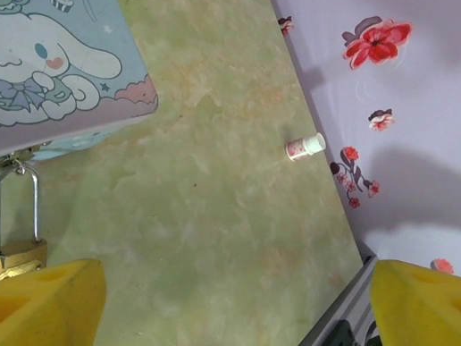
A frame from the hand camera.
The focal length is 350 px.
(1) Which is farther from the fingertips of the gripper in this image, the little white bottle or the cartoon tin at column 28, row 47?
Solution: the little white bottle
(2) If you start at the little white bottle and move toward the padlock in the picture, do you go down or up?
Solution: down
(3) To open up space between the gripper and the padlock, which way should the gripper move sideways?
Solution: right
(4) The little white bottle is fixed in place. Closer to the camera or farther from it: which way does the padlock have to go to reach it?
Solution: farther
